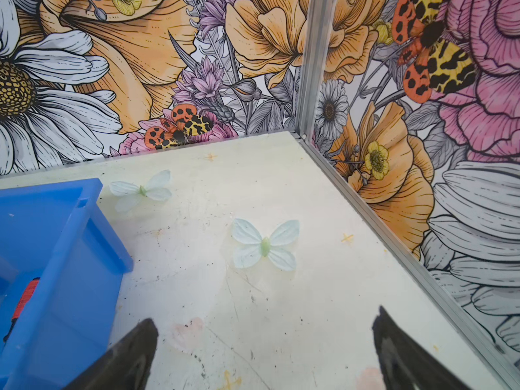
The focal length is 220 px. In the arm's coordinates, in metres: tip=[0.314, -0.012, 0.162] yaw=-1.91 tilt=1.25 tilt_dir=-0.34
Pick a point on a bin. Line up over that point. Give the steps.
Bin: pixel (69, 269)
Where the gripper would land: (260, 387)
Gap right in the image ~ -0.157 m
Gap up in the image ~ 0.060 m
Image right, in the arm's axes = (cos(yaw), sin(yaw)) = (cos(-1.91), sin(-1.91)) = (-0.333, -0.943)
Image up, in the arm's axes = (-sin(yaw), cos(yaw)) = (0.943, -0.333)
Move = gap right * image right + gap up * image up = -0.157 * (-0.333, -0.943) + 0.060 * (0.943, -0.333) = (0.109, 0.128) m
Goal = tip + move = (0.314, -0.012) + (0.109, 0.128) = (0.423, 0.116) m
Length of the move = sqrt(0.109**2 + 0.128**2) = 0.168 m
Lined up to begin with (within 0.02 m)? 0.168 >= 0.02, so no
